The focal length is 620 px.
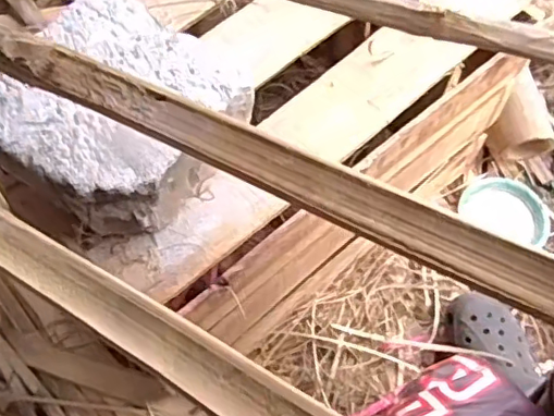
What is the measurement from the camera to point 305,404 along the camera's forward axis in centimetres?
23.4

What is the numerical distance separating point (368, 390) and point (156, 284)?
41.0 cm

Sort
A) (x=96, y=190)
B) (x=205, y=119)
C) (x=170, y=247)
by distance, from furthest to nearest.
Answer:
(x=170, y=247)
(x=96, y=190)
(x=205, y=119)

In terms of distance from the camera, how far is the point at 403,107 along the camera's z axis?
0.660m

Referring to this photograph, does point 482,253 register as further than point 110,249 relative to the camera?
No

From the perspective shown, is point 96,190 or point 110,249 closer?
point 96,190

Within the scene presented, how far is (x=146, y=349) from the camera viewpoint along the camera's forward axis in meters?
0.261

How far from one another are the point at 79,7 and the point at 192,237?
0.246 meters

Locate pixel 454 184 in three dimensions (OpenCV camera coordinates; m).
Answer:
(0.285, -0.037, 1.027)

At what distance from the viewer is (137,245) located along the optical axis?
59.3 cm

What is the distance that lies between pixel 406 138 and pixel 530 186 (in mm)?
423

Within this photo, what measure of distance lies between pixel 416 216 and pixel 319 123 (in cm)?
41.0

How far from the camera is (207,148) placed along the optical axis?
294 mm

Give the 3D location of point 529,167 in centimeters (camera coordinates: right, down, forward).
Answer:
(40.5, -6.5, 103.1)

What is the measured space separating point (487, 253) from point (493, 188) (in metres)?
0.782

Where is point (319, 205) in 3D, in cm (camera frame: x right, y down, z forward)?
(1.8, -0.1, 27.0)

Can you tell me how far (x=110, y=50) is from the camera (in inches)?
22.67

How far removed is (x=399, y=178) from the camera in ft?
2.649

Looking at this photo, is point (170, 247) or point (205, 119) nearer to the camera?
point (205, 119)

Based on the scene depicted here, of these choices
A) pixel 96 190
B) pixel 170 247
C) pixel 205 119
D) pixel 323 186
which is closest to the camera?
pixel 323 186

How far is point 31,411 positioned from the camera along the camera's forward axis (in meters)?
0.786

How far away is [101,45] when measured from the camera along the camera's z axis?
578mm

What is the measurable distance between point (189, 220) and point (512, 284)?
0.401m
